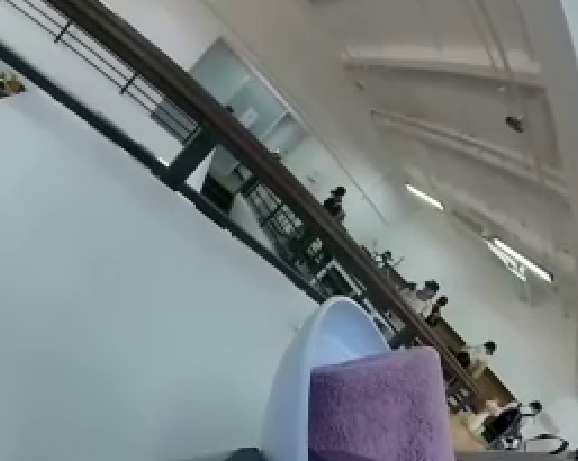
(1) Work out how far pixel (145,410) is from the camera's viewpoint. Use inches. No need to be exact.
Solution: 10
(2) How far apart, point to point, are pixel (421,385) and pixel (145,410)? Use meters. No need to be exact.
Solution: 0.24
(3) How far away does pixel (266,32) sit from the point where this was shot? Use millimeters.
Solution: 5841
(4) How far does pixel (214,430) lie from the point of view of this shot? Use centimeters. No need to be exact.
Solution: 30
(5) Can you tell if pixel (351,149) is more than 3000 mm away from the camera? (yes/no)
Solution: yes
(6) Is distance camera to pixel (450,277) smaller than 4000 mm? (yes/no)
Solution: no
